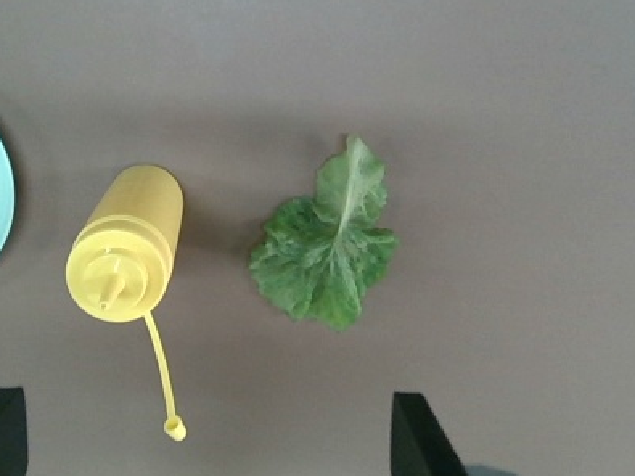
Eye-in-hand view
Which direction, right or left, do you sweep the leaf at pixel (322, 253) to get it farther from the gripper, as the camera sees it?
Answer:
right
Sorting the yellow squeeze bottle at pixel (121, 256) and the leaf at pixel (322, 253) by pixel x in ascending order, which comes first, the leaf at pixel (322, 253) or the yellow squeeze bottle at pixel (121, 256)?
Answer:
the yellow squeeze bottle
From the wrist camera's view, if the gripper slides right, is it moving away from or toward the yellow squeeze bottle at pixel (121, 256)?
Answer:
away from
